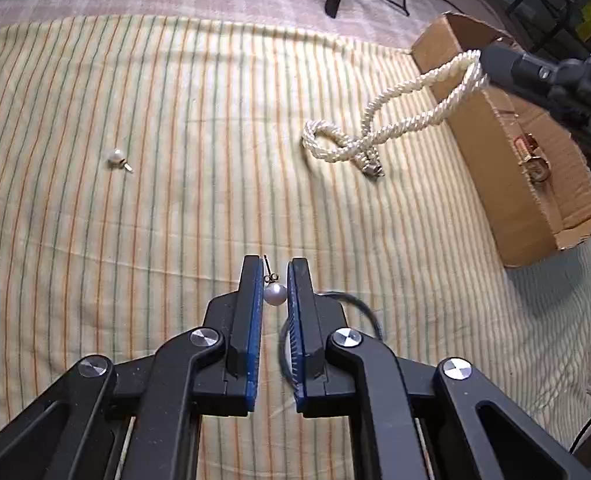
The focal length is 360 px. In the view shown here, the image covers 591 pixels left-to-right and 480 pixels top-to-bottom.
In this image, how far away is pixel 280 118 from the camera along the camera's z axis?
0.830ft

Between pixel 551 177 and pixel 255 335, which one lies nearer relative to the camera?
pixel 255 335

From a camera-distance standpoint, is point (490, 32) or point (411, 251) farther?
point (490, 32)

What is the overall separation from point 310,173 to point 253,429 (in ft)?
0.563

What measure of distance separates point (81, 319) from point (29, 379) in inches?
1.97

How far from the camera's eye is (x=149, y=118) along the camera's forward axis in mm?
214

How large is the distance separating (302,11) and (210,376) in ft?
1.119

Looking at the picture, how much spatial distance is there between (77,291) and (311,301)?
0.141 metres

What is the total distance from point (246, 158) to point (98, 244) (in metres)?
0.111

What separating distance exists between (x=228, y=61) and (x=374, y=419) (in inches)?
10.30

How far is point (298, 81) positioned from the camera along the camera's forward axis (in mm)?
268

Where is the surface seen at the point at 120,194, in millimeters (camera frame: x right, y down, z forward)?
(-104, -24, 194)

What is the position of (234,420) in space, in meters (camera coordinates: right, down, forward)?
(-0.032, 0.105, 0.185)

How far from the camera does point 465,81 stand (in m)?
0.164

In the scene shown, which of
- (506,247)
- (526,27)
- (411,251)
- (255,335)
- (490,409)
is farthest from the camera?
(526,27)

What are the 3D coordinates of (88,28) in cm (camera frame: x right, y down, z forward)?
(-16.2, -16.0, 20.9)

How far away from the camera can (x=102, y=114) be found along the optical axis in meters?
0.200

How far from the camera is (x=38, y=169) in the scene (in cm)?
17.4

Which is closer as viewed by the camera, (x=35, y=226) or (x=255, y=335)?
(x=255, y=335)

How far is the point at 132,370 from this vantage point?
0.250 ft

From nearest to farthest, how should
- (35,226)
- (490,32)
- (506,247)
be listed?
(35,226) < (506,247) < (490,32)

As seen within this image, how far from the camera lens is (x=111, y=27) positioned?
0.217m

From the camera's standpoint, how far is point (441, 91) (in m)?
0.316
